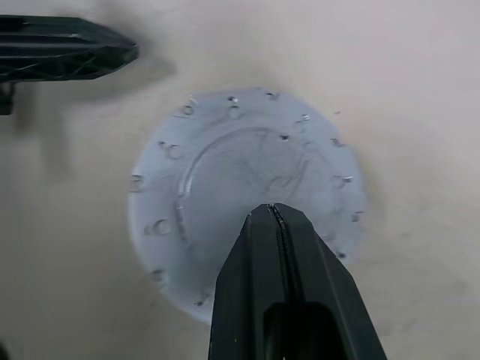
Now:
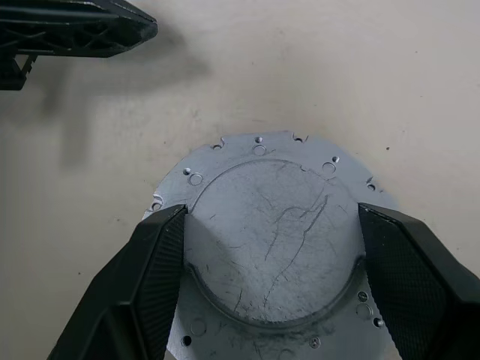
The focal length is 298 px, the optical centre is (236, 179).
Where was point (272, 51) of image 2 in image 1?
[233, 33]
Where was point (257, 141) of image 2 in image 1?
moved
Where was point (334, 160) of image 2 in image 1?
moved
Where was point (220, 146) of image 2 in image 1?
moved
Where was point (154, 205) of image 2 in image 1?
moved
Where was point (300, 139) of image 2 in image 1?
moved
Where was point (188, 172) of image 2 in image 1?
moved
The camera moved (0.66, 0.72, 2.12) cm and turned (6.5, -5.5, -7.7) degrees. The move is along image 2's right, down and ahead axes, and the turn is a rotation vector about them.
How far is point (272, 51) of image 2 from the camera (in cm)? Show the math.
Match in image 1: (233, 33)
Lens distortion: small
Without the rotation = (233, 33) rotated by (-6.5, 5.5, 7.7) degrees = (278, 75)
Disparity in y = 75 - 51 = 24 px
Pixels from centre = 75 - 179 = -104 px
Depth = (focal length * move down - pixels from centre * move ahead) / disparity = (298 * 0.72 - (-104) * 2.12) / 24 = (214.56 - (-220.48)) / 24 = 435.04 / 24 = 18.1 cm
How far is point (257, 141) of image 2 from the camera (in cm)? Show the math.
Match in image 1: it moved, so can't triangulate
Depth by eye ~ 11.3 cm
